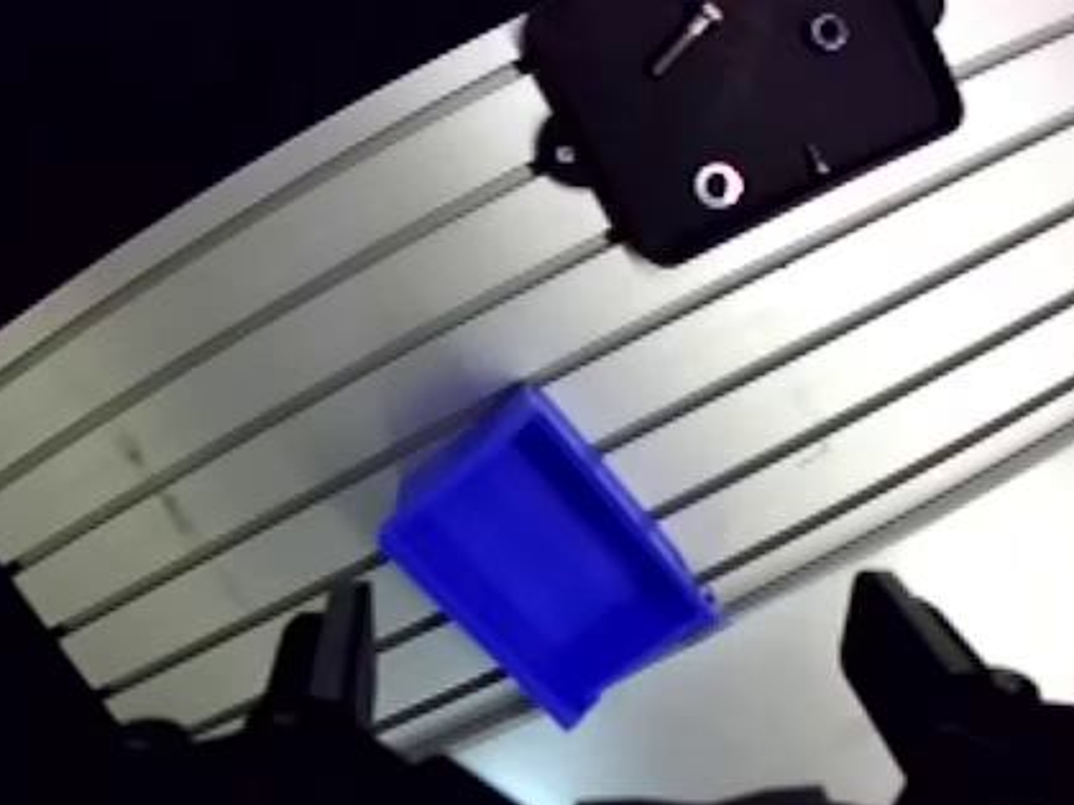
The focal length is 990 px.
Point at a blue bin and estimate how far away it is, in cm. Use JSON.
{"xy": [545, 586], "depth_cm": 56.1}
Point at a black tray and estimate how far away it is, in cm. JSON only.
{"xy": [842, 121], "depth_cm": 45.9}
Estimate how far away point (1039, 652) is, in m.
0.557
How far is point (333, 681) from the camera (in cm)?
13.4
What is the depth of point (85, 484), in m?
0.549
